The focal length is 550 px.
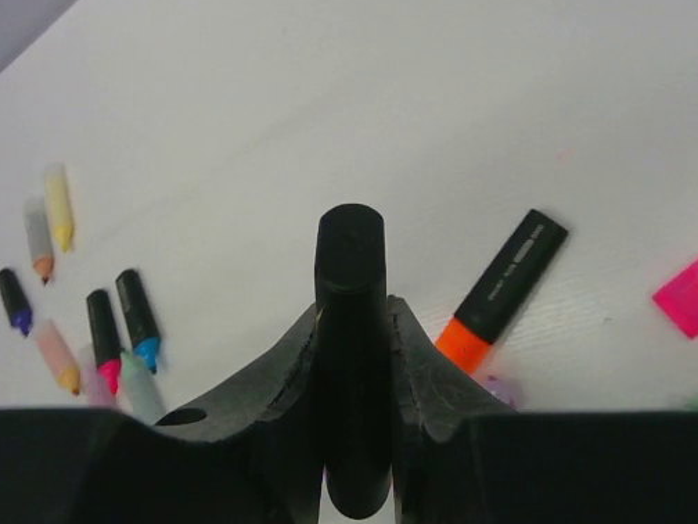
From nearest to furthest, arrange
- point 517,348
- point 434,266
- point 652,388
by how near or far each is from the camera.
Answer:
point 652,388 < point 517,348 < point 434,266

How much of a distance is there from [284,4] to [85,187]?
28.7 centimetres

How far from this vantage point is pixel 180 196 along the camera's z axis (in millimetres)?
470

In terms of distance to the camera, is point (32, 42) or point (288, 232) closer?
point (288, 232)

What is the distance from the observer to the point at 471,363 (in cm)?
29.3

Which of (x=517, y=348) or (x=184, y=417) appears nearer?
(x=184, y=417)

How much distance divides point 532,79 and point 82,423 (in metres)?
0.310

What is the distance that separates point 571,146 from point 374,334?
0.736ft

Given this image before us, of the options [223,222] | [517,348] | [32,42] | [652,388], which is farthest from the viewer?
[32,42]

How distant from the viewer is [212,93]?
18.06 inches

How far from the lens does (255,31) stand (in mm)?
434

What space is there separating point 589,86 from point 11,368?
630 mm

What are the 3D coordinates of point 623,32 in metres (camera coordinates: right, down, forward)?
(0.143, -0.119, 0.270)

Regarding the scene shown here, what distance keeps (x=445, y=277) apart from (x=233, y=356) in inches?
7.20

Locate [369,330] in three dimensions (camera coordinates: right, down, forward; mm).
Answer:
(4, 13, 103)

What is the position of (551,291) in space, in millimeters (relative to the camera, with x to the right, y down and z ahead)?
(107, 16, 283)

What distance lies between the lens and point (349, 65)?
1.231 ft

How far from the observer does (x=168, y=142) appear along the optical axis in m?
0.487

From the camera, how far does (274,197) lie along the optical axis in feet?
1.331

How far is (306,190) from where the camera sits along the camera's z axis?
38.9 cm

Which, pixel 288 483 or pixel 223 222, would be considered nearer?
pixel 288 483

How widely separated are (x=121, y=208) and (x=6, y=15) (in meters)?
0.301

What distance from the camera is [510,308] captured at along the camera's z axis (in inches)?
11.16
